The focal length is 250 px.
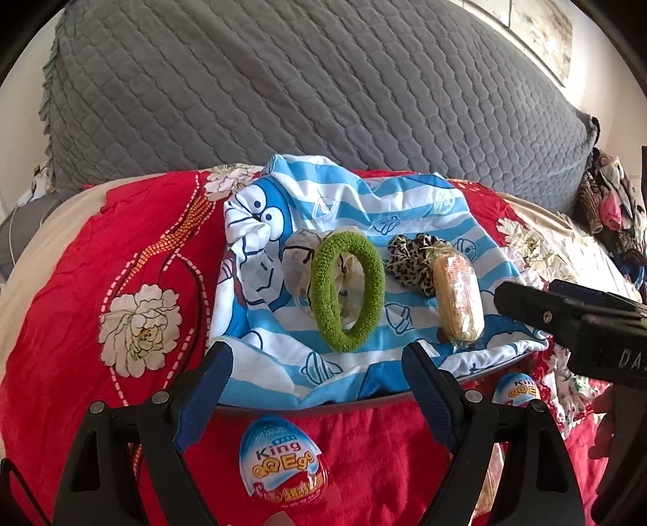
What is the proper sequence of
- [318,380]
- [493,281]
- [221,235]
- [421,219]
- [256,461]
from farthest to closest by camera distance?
[421,219] → [221,235] → [493,281] → [318,380] → [256,461]

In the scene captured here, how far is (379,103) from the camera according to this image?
0.426m

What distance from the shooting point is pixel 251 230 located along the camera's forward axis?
207 millimetres

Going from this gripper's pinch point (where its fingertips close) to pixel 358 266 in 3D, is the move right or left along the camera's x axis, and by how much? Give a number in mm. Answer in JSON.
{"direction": "right", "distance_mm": 33}

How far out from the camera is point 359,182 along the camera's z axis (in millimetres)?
278

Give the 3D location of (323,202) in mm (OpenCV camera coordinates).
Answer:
(4, -81, 261)

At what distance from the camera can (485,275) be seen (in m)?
0.234

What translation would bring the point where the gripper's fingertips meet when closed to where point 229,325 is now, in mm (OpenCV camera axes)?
(-63, -1, 35)

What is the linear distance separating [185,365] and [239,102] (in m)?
0.457

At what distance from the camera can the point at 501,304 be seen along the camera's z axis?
10.7 cm

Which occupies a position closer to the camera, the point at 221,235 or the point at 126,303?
the point at 126,303

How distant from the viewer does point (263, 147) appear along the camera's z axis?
1.461ft

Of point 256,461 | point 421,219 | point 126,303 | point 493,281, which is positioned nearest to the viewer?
point 256,461

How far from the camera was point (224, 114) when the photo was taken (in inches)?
15.04

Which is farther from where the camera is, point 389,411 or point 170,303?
point 170,303

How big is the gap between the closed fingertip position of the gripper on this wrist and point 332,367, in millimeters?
61

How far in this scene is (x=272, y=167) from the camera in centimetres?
23.6

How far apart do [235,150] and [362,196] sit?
0.316m

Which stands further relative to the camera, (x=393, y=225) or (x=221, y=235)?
(x=393, y=225)

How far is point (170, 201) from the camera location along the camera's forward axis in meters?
0.295

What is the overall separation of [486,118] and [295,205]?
0.638 m

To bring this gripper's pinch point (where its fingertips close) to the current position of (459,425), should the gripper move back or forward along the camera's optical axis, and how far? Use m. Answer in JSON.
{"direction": "back", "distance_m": 0.071}

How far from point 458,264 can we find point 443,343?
72 mm

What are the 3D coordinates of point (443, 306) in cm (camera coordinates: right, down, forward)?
(10.8, 2.6, 19.9)

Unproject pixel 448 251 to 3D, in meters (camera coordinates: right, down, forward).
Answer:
(0.115, -0.023, 0.203)

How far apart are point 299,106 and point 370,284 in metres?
0.408

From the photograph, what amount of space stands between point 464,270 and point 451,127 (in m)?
0.506
